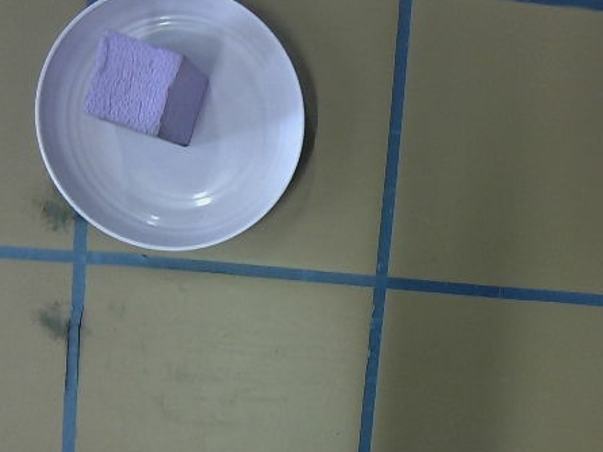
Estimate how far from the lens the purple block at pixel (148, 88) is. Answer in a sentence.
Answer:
Relative to the camera, the purple block at pixel (148, 88) sits at a depth of 42.3 cm.
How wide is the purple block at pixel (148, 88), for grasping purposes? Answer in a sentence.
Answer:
The width across the purple block at pixel (148, 88) works out to 7.7 cm.
